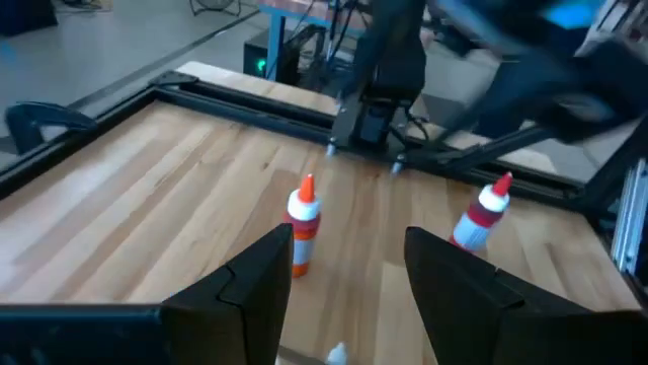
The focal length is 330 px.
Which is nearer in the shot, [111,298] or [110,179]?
[111,298]

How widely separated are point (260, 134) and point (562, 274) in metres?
0.46

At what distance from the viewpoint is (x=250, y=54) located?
190.9 centimetres

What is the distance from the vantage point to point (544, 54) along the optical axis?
0.516ft

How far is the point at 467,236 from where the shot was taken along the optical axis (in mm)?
375

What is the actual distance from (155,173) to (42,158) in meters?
0.12

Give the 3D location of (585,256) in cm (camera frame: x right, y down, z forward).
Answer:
(35.3, 9.6, 44.0)

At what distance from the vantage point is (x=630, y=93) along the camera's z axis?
14.9cm

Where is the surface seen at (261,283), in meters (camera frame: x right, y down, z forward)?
(-0.013, 0.020, 0.067)

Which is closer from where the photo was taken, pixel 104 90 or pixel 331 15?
pixel 331 15

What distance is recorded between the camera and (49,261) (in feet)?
0.99

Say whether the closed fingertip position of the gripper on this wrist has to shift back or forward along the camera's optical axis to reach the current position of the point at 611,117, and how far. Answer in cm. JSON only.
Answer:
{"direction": "forward", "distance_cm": 5.1}

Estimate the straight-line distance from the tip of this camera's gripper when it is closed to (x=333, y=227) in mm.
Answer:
291

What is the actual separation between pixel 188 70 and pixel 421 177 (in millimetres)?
503

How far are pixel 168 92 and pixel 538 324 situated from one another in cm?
60.5

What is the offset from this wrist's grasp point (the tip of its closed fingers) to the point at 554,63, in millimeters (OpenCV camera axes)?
(98, -77, 44)

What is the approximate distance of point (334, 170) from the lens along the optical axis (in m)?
0.49

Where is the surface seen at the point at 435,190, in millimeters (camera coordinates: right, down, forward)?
(166, 7, 494)

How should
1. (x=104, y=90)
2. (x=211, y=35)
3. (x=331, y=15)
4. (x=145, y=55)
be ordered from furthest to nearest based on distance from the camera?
(x=211, y=35) > (x=145, y=55) > (x=104, y=90) > (x=331, y=15)

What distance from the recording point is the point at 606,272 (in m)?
0.42

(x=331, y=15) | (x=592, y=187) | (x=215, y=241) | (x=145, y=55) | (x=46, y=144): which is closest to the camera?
(x=215, y=241)

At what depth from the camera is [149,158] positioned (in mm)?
436

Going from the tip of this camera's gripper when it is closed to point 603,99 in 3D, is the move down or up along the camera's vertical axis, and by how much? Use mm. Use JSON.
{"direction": "up", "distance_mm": 60}

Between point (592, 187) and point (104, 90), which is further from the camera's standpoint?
point (104, 90)

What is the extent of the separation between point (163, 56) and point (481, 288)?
3.12 meters

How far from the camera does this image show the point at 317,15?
136.9 cm

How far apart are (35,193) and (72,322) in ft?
1.44
